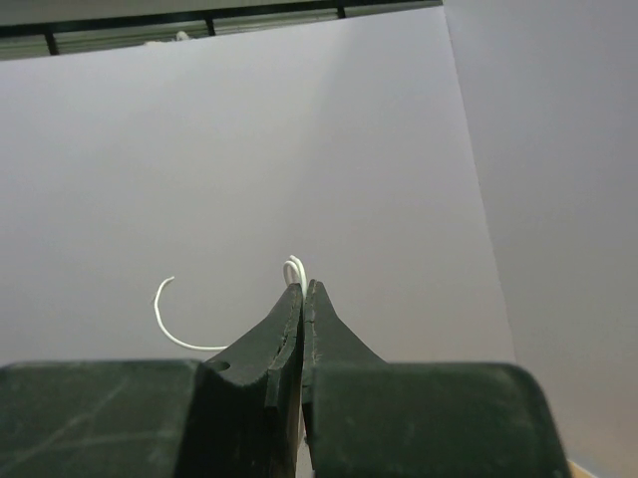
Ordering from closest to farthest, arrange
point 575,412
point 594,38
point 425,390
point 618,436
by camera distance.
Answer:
point 425,390 < point 594,38 < point 618,436 < point 575,412

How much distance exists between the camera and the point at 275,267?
0.709 metres

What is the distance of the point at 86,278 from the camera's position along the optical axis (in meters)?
0.635

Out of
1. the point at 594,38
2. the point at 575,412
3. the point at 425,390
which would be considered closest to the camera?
the point at 425,390

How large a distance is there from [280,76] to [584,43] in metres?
0.463

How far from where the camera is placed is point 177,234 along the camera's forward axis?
0.667 meters

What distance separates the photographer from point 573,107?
0.572 m

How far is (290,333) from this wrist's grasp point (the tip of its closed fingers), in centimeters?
5.4

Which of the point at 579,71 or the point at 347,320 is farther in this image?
the point at 347,320

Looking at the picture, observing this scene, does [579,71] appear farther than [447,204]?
No

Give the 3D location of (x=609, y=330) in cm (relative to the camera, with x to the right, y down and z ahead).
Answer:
(45.4, 13.9, 61.2)

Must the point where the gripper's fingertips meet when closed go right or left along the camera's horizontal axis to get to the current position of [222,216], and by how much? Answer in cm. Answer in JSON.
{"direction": "left", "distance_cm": 16.5}

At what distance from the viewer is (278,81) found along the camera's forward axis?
2.288 feet

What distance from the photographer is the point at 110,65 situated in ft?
2.077

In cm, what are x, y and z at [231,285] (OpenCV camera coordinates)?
(-15.7, 7.7, 69.2)

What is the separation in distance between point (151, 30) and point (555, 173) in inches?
112.53

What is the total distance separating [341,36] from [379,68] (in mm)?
91

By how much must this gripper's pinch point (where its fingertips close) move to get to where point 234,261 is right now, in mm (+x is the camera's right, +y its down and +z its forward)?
(-146, 15, 542)

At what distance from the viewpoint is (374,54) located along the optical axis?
739 mm

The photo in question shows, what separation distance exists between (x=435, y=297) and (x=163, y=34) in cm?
275.8

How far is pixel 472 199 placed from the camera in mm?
803

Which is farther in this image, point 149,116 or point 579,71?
point 149,116

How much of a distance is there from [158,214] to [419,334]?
0.538 meters

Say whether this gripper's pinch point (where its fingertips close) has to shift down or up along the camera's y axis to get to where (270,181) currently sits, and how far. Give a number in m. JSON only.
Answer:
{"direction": "up", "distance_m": 0.126}

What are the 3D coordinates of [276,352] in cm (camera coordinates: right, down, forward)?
(-0.9, 2.3, 8.3)

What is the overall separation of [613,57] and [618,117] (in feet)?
0.247

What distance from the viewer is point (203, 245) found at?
2.224 ft
